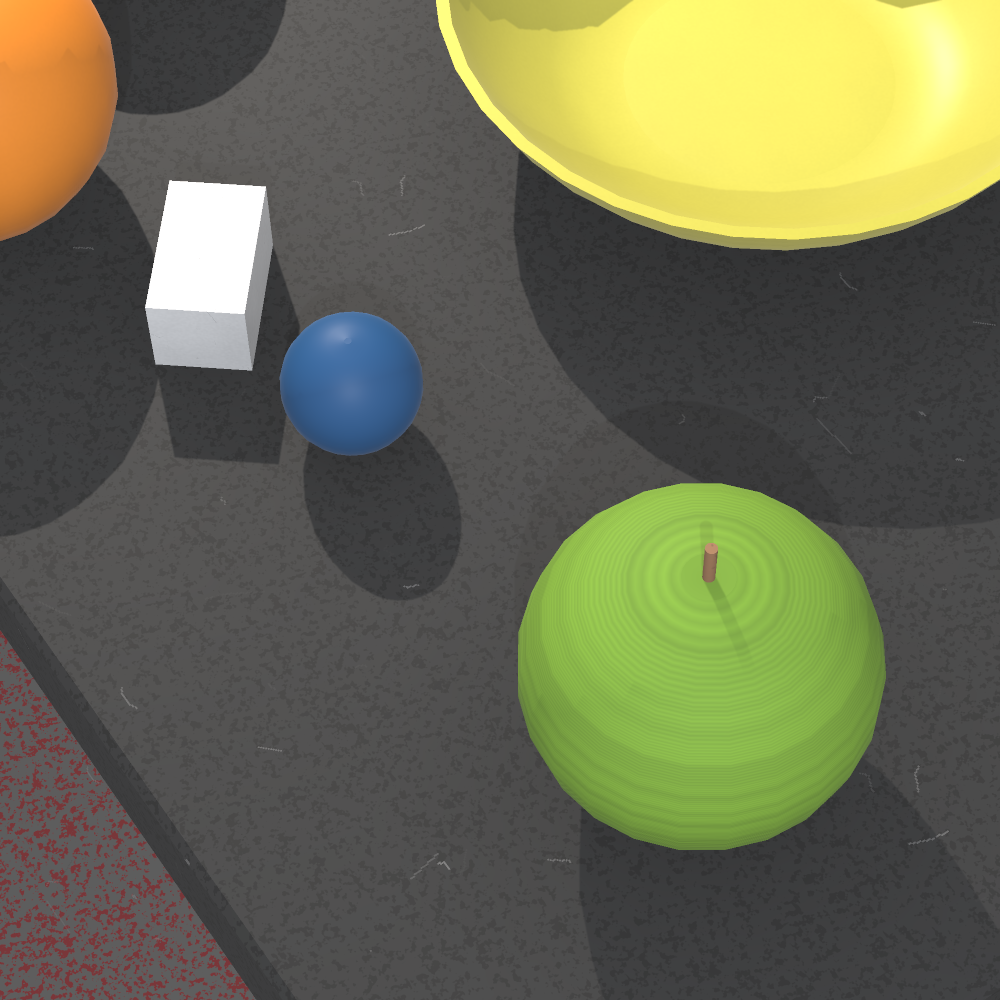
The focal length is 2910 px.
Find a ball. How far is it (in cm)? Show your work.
Position in the image: (351, 383)
Endpoints: (351, 312), (351, 455)
Size in pixels = 455 - 312 = 143 px
Physical size ~ 3.1 cm
Distance from the camera = focal length * physical size / size in pixels = 2910 * 3.1 / 143 = 63.1 cm
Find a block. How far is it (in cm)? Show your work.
Position in the image: (209, 275)
Endpoints: (194, 366), (224, 184)
Size in pixels = sqrt((224 - 194)**2 + (366 - 184)**2) = 184 px
Physical size ~ 4.2 cm
Distance from the camera = focal length * physical size / size in pixels = 2910 * 4.2 / 184 = 66.4 cm
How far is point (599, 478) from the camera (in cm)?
64.7
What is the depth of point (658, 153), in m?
0.693
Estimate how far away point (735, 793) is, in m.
0.553
